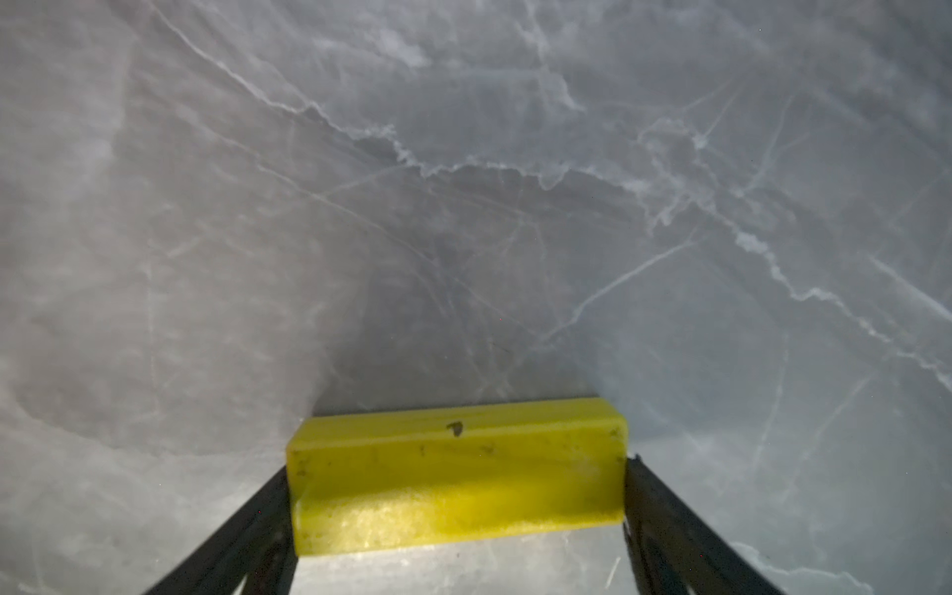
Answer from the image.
[request] How far away is the yellow wooden block at (457,474) from the hand's fingertips?
[reply] 13mm
